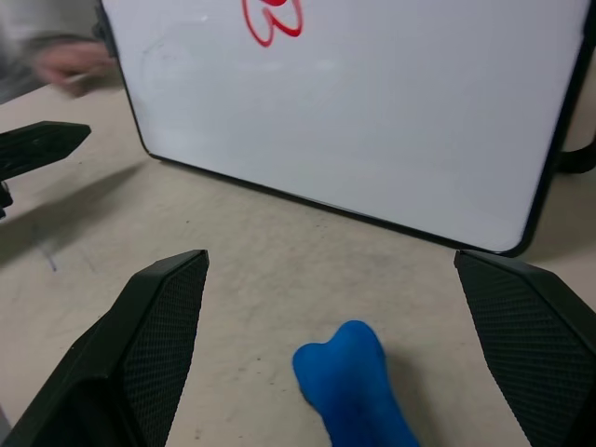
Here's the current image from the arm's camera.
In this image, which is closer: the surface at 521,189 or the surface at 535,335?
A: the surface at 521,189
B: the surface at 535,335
B
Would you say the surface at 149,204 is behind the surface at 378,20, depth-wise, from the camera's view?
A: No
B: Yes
B
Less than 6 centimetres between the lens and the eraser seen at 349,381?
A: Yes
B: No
B
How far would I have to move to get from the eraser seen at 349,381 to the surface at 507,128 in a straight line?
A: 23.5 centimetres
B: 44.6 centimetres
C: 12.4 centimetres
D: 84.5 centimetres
C
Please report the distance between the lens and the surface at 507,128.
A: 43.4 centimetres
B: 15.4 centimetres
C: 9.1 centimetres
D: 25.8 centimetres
B
